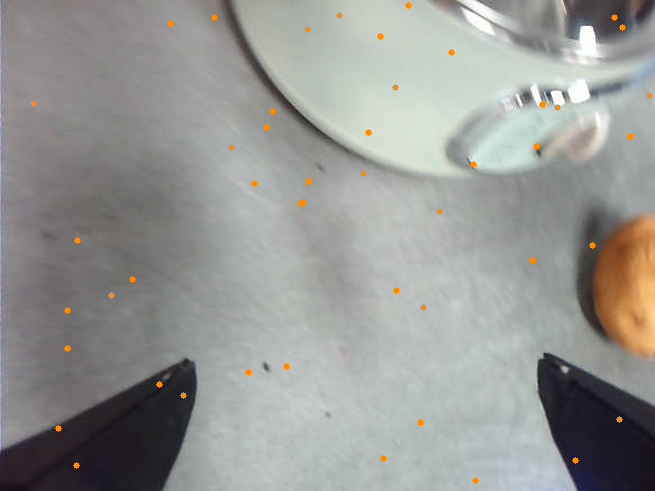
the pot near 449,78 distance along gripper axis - 13 cm
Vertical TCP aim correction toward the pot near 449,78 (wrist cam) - Up
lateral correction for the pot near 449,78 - Right
